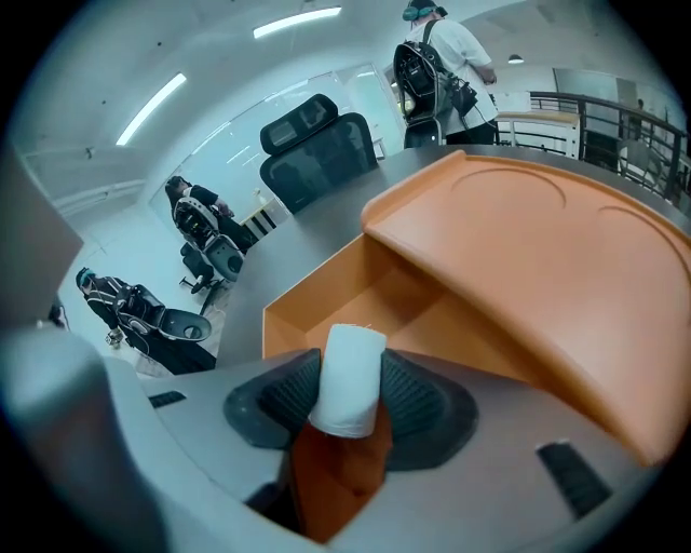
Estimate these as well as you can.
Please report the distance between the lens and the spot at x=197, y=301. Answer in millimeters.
2527 millimeters

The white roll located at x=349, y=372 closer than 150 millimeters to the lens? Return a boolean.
True

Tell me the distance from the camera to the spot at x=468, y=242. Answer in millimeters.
76 millimeters

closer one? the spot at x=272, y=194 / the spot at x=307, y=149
The spot at x=307, y=149

